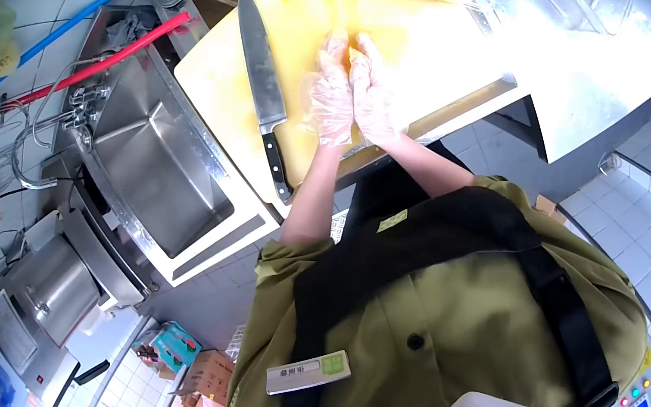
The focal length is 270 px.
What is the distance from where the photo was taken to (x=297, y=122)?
16.10 inches

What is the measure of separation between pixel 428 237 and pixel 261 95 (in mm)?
328

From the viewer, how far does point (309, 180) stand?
0.36m

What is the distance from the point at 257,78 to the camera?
1.244 feet

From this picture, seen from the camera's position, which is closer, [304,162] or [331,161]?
[331,161]

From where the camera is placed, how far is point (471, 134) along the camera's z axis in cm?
107.2

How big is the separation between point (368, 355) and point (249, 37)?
442mm

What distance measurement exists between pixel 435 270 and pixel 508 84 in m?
0.34

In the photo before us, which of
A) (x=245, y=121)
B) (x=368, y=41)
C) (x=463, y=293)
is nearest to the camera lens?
(x=463, y=293)

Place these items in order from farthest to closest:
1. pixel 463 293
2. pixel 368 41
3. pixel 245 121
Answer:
pixel 245 121, pixel 368 41, pixel 463 293

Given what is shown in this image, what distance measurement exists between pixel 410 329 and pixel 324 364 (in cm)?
7.3

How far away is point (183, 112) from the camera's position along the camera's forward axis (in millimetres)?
437

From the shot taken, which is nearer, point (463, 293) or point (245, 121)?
point (463, 293)

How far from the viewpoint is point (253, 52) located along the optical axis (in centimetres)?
36.2

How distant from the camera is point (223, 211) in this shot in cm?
92.0

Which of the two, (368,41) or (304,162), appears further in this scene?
(304,162)

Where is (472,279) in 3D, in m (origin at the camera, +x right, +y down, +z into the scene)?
(0.110, 0.059, 0.174)

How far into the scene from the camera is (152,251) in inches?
25.97

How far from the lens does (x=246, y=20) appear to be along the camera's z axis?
0.34 meters

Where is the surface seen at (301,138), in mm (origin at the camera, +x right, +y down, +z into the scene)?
(-40, -103, 420)

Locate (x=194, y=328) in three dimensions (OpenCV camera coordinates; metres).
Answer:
(-1.332, 1.255, 2.228)

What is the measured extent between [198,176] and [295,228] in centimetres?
66.9

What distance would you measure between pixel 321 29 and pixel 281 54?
0.07 metres
